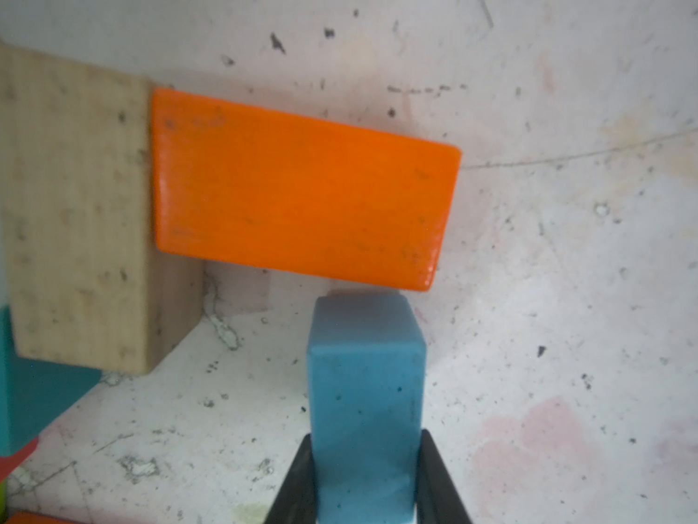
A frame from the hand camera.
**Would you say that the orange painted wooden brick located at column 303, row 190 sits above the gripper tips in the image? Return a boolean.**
true

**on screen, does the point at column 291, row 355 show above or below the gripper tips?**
above

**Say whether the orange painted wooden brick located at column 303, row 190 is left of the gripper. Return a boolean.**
true

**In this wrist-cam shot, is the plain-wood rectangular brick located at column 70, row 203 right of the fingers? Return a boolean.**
false

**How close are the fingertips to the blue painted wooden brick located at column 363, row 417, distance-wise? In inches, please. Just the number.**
1.0

